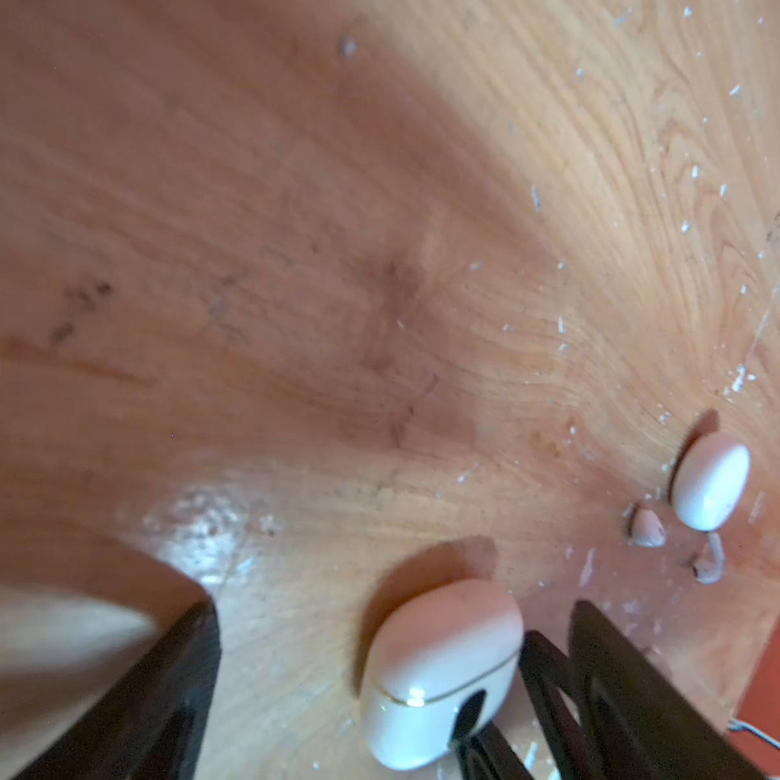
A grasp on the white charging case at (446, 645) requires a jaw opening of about 54 millimeters.
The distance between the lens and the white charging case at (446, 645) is 118 millimeters.
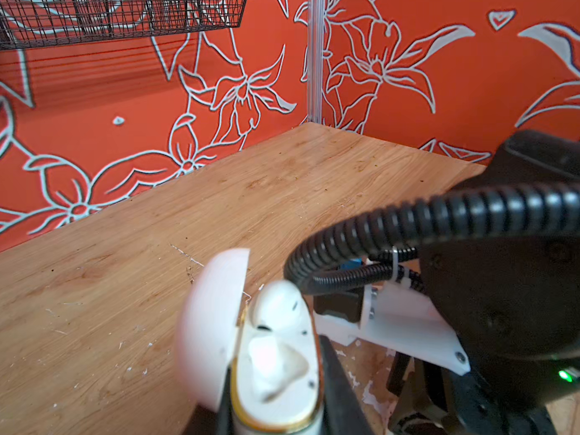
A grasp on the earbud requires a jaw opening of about 17 millimeters.
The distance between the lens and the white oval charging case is 76 millimeters.
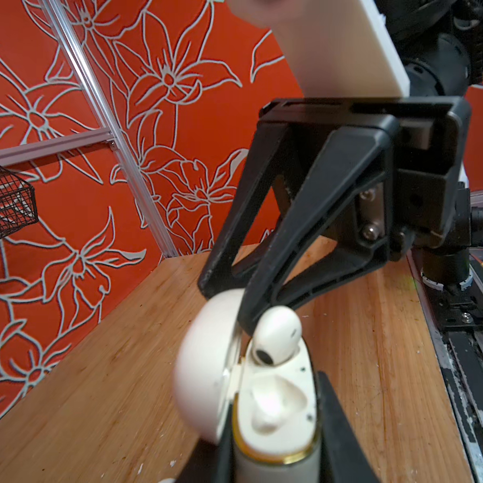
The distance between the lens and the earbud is 87 millimeters.
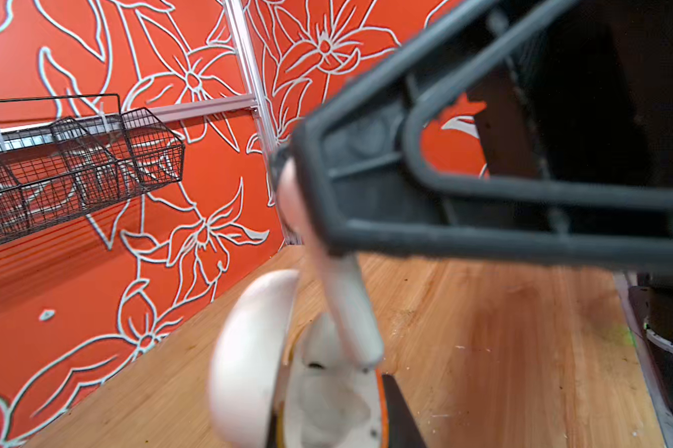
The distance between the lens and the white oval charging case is 67 millimeters.
